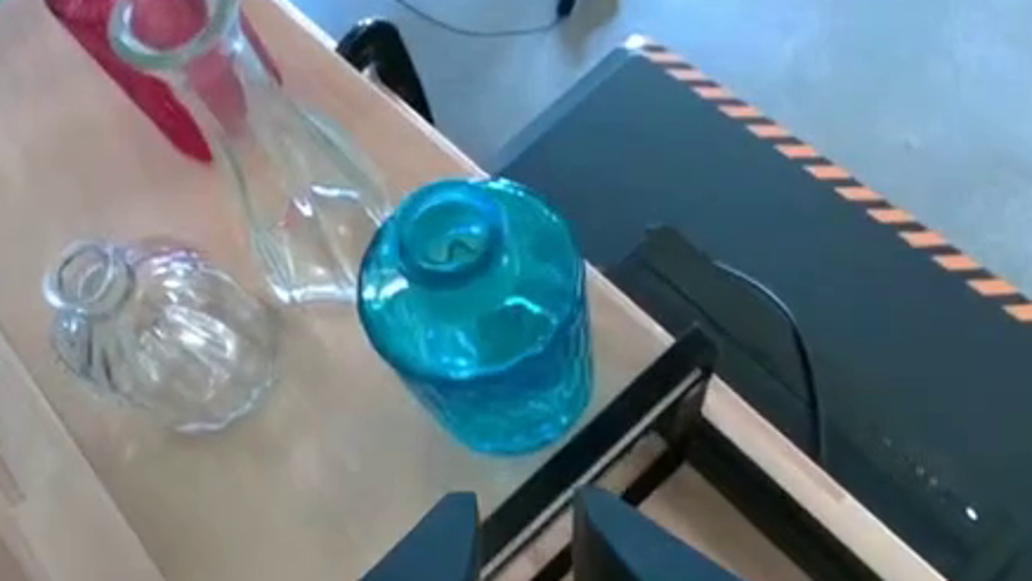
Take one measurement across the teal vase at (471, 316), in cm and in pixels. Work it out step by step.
True size ~ 6.1 cm
Endpoints: (360, 316), (586, 316)
Size in pixels = 586 - 360 = 226 px
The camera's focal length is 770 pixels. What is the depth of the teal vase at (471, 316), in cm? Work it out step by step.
Depth = focal length * true size / size in pixels = 770 * 6.1 / 226 = 20.8 cm
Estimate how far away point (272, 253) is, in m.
0.322
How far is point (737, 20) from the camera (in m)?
1.458
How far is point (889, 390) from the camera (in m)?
1.150
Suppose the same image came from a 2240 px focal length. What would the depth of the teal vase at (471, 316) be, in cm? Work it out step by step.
Depth = focal length * true size / size in pixels = 2240 * 6.1 / 226 = 60.5 cm
